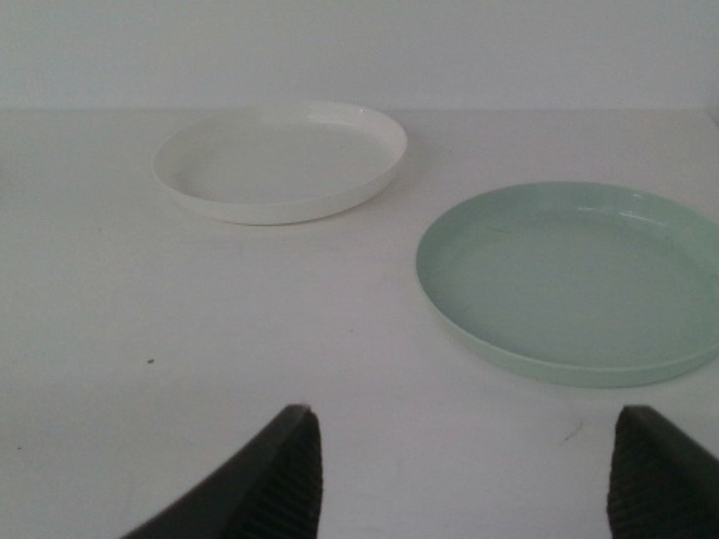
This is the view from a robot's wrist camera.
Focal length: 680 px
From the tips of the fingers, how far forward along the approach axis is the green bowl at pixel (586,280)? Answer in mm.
It's 273 millimeters.

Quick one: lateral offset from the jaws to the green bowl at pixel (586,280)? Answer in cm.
From here, 8.3 centimeters to the right.

